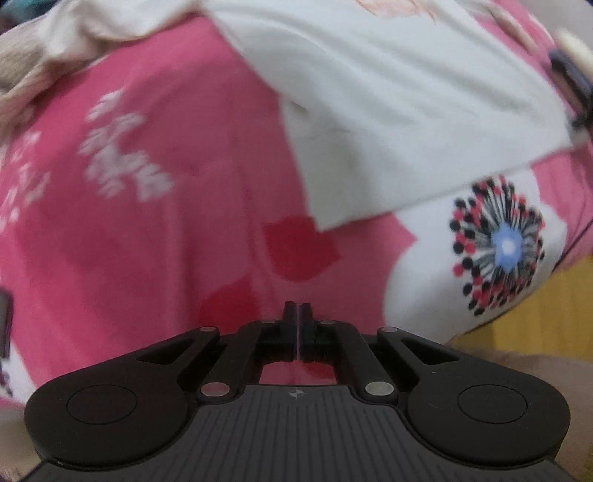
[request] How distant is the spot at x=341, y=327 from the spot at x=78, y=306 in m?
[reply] 0.204 m.
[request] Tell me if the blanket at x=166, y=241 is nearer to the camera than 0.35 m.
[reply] Yes.
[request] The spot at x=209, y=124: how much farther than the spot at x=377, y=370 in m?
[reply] 0.146 m.
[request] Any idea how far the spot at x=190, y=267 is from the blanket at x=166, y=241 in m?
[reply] 0.028 m.
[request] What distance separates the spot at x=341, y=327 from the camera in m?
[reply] 0.096 m.
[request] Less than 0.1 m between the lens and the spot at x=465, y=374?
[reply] Yes.
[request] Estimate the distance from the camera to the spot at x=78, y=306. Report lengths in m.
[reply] 0.167 m.
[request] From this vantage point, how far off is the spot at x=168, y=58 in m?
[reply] 0.234 m.
